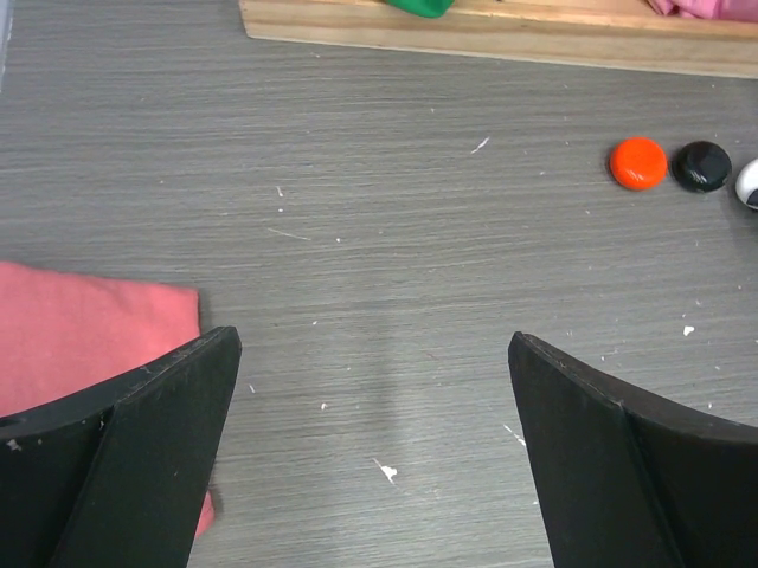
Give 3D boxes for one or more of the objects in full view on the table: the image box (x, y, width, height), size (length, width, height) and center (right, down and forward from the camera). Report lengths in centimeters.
orange button: [610, 137, 58, 54], [4.7, 4.7, 1.9], [23.3, -10.7, 41.8] cm
black button: [672, 141, 60, 52], [4.6, 4.4, 1.8], [29.3, -10.4, 42.2] cm

